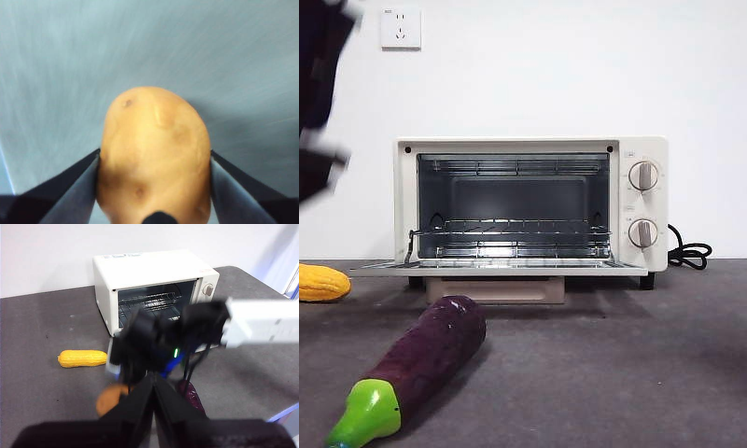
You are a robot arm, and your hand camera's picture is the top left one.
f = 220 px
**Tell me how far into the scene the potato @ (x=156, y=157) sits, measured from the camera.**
roughly 9.5 centimetres

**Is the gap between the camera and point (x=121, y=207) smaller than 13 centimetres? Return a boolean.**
true

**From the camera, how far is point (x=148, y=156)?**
roughly 9.5 centimetres

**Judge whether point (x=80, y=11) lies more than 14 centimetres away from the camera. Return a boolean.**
true

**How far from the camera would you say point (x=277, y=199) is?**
roughly 7.8 centimetres

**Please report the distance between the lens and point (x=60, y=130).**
roughly 20.7 centimetres

